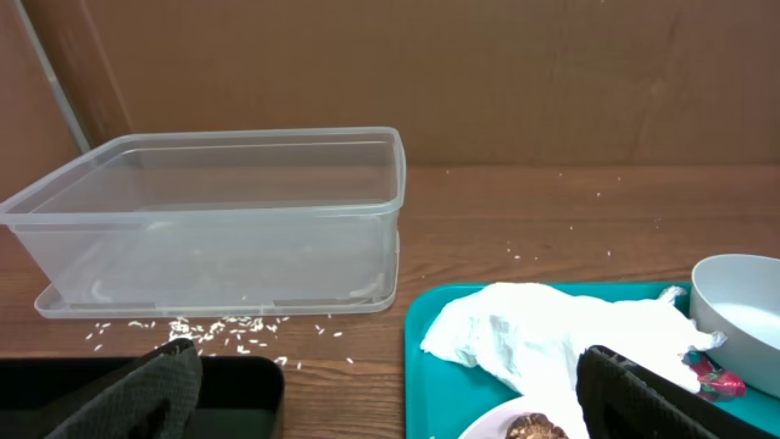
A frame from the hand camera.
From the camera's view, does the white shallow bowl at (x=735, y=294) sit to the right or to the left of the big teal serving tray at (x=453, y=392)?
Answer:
right
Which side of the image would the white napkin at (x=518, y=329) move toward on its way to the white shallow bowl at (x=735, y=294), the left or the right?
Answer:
right
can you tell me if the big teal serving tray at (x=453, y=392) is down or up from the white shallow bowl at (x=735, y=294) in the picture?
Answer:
down
